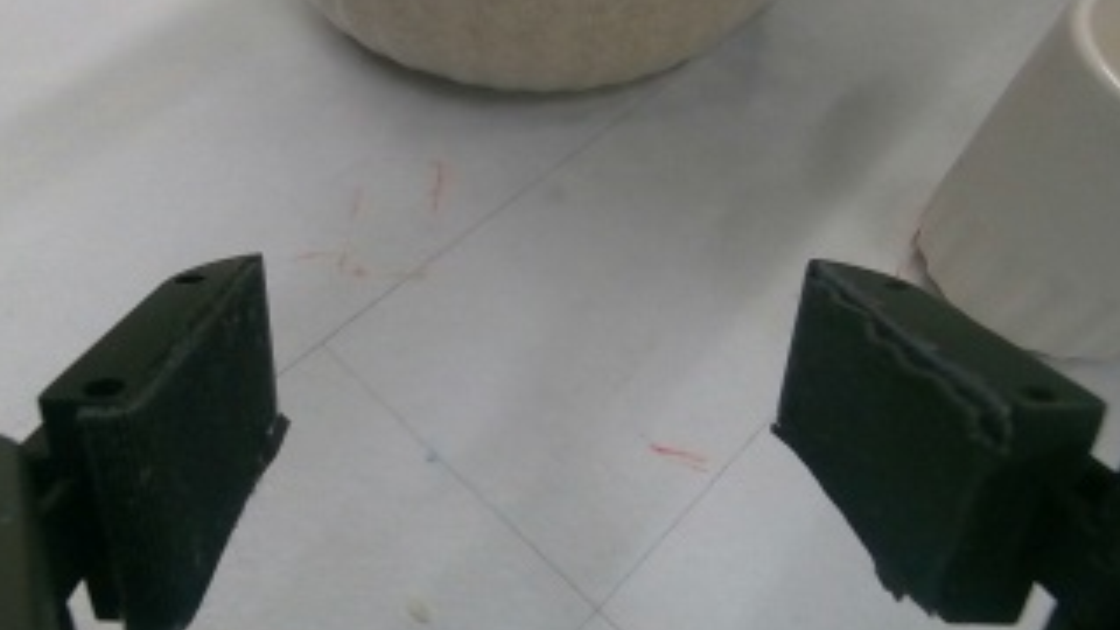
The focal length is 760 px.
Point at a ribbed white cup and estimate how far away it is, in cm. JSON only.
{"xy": [1086, 187], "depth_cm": 15.2}
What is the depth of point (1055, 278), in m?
0.17
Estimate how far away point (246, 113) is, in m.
0.23
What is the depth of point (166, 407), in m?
0.08
